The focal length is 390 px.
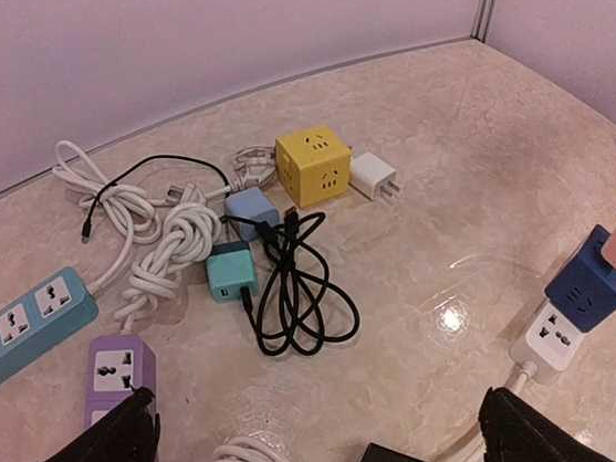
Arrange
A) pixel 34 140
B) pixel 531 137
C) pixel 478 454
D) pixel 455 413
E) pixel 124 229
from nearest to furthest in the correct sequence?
1. pixel 478 454
2. pixel 455 413
3. pixel 124 229
4. pixel 34 140
5. pixel 531 137

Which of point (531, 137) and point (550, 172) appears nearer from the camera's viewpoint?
point (550, 172)

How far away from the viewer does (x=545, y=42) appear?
699 mm

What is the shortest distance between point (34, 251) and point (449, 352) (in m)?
0.442

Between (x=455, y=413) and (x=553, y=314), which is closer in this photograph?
(x=455, y=413)

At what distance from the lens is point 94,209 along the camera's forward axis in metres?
0.382

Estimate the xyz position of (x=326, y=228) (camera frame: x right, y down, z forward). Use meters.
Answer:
(0.019, -0.003, 0.398)

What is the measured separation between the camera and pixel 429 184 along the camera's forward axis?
1.457 feet

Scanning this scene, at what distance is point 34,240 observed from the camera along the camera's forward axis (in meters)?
0.380

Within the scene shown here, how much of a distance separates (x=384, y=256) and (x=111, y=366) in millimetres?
264

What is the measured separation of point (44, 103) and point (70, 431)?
40.9 centimetres

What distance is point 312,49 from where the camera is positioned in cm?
62.5

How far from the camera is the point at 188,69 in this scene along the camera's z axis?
0.524m

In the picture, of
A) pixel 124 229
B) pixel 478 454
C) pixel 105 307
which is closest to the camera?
pixel 478 454

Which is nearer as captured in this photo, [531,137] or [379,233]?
[379,233]

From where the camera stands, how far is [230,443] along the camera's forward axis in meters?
0.238

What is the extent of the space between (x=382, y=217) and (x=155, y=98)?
0.371m

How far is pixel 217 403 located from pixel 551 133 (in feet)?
1.987

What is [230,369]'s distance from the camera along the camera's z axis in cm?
29.9

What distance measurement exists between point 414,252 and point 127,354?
10.93 inches

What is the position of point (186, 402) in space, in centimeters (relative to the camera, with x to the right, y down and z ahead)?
(-9.6, 13.6, 27.8)

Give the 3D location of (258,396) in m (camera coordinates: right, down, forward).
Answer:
(-0.039, 0.129, 0.285)

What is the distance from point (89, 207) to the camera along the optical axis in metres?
0.397
